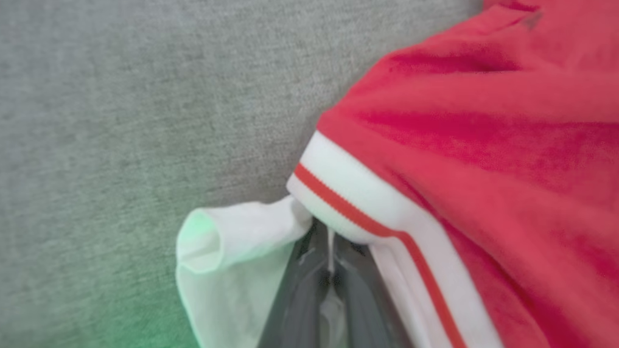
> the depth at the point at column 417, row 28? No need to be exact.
0.11 m
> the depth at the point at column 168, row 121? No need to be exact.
0.10 m
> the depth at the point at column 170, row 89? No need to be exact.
0.10 m
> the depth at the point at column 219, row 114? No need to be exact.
0.10 m
